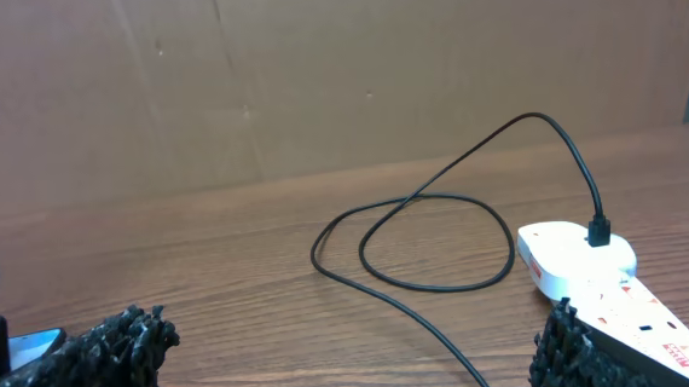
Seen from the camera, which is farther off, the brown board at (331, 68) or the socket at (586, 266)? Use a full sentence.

Looking at the brown board at (331, 68) and the socket at (586, 266), the one further back is the brown board.

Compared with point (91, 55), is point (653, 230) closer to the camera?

yes

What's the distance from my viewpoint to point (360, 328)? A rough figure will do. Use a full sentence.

The depth of point (360, 328) is 334 millimetres.

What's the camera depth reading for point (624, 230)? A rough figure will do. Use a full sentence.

The camera sees point (624, 230) at a depth of 385 millimetres.

